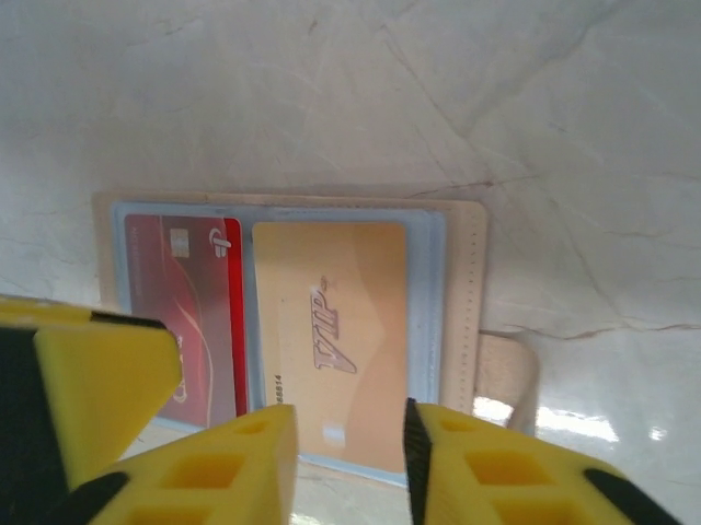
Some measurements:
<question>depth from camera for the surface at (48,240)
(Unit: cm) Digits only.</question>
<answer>20.2</answer>
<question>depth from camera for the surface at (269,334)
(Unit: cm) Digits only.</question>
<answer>15.5</answer>
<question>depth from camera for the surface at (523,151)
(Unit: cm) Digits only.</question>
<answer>12.4</answer>
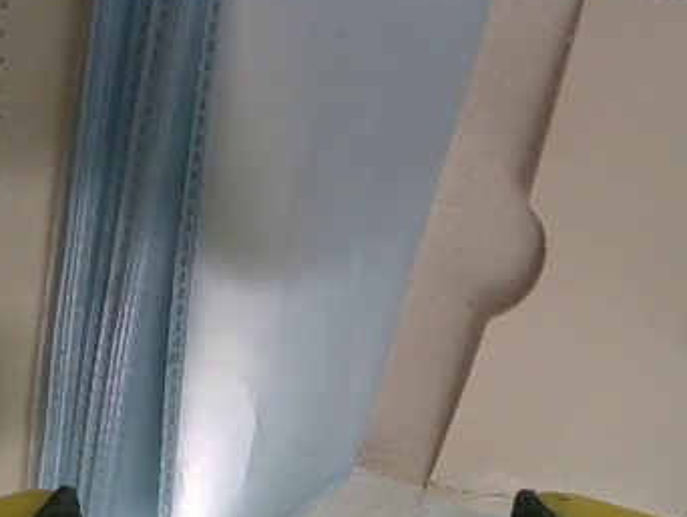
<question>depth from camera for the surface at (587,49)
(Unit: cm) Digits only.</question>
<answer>13.1</answer>
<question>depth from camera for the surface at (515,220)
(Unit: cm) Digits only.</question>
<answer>14.5</answer>
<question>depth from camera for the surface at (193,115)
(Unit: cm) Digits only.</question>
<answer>9.4</answer>
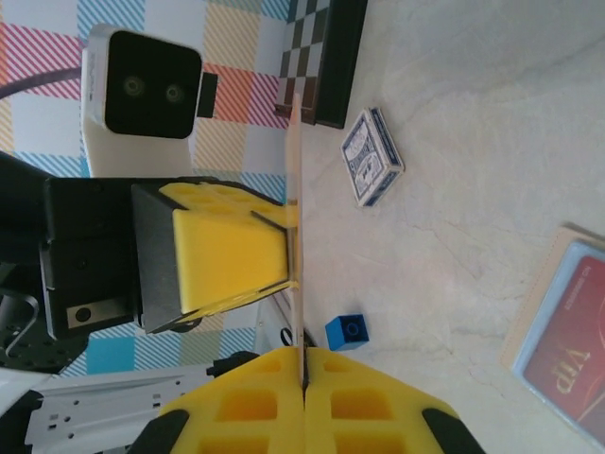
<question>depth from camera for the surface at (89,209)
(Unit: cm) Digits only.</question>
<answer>14.8</answer>
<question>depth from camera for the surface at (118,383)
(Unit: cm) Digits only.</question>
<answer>42.4</answer>
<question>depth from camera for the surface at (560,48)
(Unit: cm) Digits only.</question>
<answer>22.6</answer>
